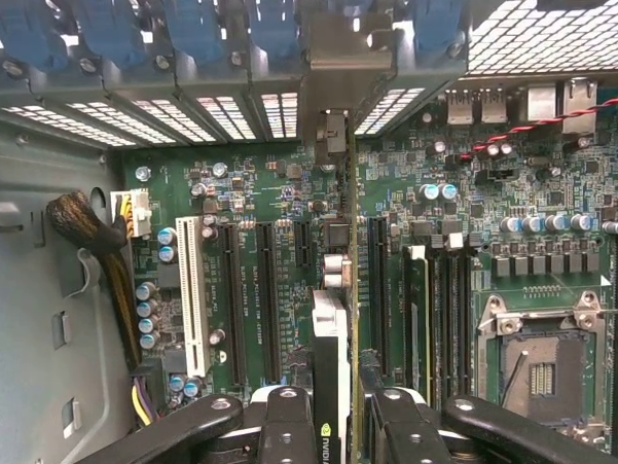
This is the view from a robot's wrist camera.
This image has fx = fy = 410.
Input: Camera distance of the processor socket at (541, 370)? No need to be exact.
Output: 9 inches, roughly.
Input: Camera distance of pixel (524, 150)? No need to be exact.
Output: 9 inches, roughly.
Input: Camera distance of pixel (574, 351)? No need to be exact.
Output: 9 inches, roughly.
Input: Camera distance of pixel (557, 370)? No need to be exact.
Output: 9 inches, roughly.
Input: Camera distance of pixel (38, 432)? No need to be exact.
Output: 6 inches, roughly.
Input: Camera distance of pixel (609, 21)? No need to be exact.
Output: 5 inches, roughly.
